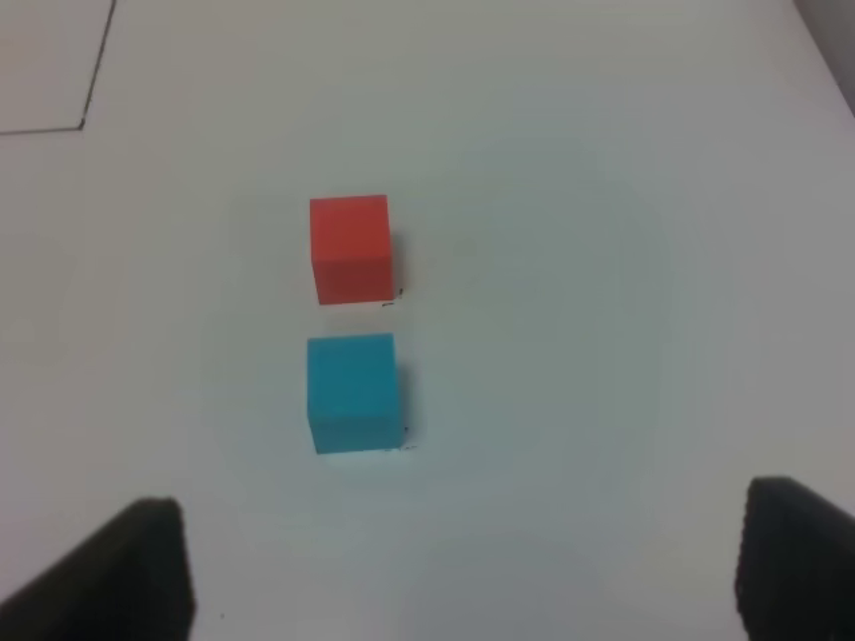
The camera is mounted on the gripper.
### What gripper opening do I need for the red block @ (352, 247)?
Roughly 0.041 m

